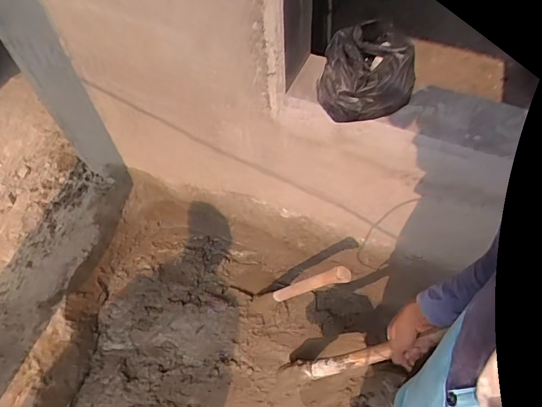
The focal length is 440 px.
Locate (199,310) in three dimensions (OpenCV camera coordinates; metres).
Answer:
(-0.240, 0.358, 1.465)

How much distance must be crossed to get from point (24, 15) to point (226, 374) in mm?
1169

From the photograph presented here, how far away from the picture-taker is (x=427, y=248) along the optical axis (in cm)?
114.0

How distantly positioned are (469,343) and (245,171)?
95.9 centimetres

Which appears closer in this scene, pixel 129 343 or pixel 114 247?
pixel 129 343

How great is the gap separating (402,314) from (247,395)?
2.719 ft

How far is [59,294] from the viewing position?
56.50 inches

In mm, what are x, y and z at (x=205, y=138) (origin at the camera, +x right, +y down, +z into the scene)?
(-181, -178, 1205)

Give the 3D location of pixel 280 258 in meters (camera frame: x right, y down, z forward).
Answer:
(0.034, 0.191, 1.529)

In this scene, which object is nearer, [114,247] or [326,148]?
[326,148]

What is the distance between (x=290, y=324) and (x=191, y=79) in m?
0.866

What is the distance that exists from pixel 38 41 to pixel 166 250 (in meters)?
0.803

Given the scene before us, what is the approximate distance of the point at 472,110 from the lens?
2.820ft

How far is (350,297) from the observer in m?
1.490

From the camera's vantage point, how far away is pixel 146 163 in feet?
4.865

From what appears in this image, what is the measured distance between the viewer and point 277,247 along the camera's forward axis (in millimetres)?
1500

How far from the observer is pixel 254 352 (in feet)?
4.690

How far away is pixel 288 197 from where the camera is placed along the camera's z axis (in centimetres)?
126.5

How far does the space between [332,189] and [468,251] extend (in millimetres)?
372

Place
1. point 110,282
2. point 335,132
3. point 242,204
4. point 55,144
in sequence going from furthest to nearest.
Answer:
point 55,144
point 110,282
point 242,204
point 335,132

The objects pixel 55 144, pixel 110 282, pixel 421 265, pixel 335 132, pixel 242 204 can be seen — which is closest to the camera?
pixel 335 132

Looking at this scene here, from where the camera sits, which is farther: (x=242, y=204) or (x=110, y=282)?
(x=110, y=282)

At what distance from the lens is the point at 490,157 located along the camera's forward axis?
817 millimetres
